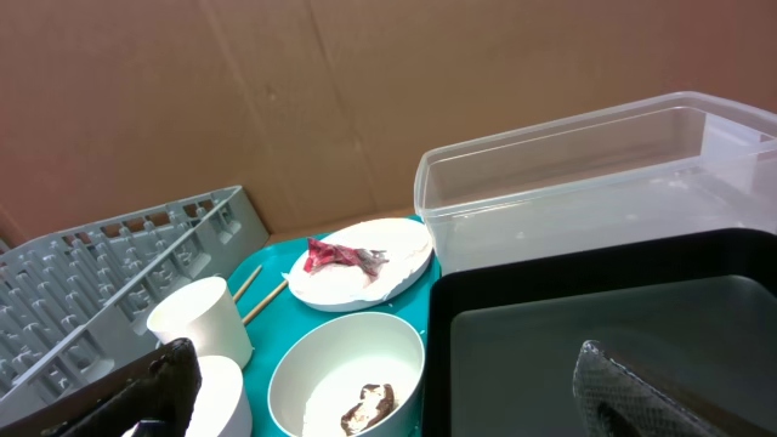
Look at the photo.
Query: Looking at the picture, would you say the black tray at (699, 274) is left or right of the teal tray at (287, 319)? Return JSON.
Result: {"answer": "right"}
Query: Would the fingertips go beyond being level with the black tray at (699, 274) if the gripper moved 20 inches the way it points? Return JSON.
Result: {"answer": true}
